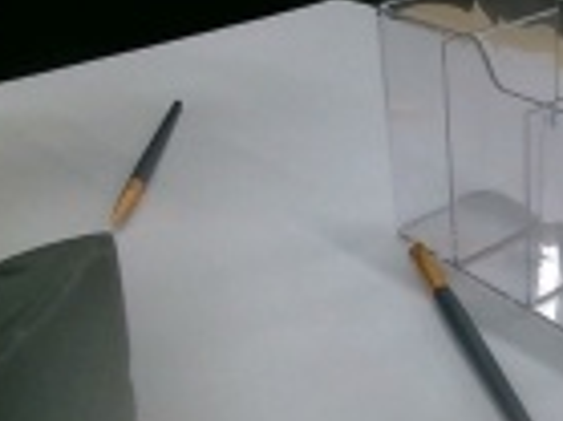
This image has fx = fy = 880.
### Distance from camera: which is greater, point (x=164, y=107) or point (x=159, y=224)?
Point (x=164, y=107) is farther.

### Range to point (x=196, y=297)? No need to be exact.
It's 0.36 m away.

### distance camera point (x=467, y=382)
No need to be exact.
It's 0.29 m away.

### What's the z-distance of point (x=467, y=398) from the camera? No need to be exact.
The camera is 0.28 m from point (x=467, y=398).

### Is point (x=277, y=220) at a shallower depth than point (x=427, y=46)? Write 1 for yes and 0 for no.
0

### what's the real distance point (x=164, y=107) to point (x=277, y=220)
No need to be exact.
It comes to 0.18 m.

